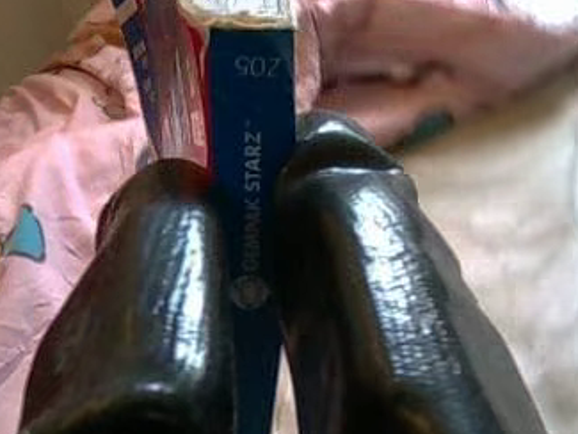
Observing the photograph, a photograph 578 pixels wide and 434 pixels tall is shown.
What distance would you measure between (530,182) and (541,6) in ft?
0.764

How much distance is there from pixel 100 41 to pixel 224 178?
0.885 meters

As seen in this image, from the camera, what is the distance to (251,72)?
0.079 meters

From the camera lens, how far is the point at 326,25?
55.3cm

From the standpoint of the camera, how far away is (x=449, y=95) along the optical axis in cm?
55.9

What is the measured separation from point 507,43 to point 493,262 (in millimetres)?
201

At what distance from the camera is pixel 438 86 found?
1.839ft

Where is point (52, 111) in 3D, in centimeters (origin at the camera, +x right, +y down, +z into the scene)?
(-26.4, -11.7, 78.1)

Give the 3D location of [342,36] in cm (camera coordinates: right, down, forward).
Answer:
(3.9, -13.7, 56.1)

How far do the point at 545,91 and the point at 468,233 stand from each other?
0.183 meters

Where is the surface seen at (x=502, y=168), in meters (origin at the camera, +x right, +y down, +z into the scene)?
(0.146, -0.033, 0.509)

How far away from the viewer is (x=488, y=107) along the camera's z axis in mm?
570

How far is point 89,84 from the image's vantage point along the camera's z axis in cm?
80.3

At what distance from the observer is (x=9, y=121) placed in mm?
788

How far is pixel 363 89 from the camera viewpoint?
22.18 inches

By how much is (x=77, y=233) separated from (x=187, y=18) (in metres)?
0.400

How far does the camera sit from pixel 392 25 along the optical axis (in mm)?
558

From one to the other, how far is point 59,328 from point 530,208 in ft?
1.414
